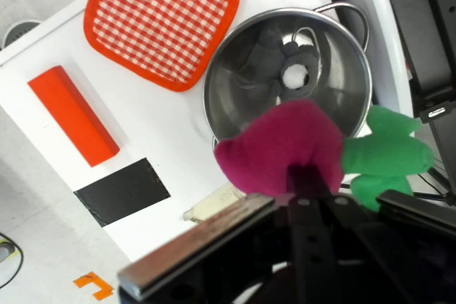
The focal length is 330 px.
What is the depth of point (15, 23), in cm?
111.2
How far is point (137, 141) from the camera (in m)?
0.32
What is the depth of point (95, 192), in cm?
34.3
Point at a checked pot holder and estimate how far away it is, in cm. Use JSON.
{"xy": [165, 35], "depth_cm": 28.2}
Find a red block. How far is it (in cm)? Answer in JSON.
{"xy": [74, 117], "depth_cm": 29.9}
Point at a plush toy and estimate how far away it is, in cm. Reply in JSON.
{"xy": [275, 142], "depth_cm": 16.3}
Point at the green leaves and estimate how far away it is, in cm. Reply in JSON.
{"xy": [386, 154], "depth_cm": 16.4}
